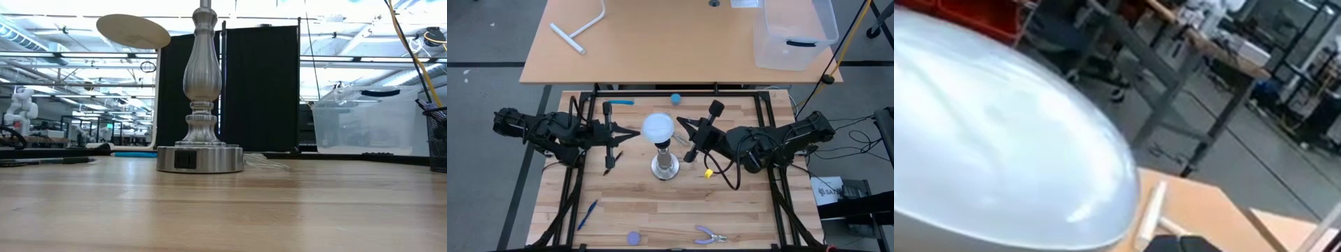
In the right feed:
### What distance is there between pixel (1312, 107) and the bulb at (931, 138)? Tell me briefly.
It comes to 21.7 feet.

### Taking 0.17 feet as the threshold, is the bulb at (931, 138) beyond it from the camera? Return a boolean.
true

### Next, the distance between pixel (1295, 56) and pixel (1203, 42). Tell me briefly.
My estimate is 10.7 feet.

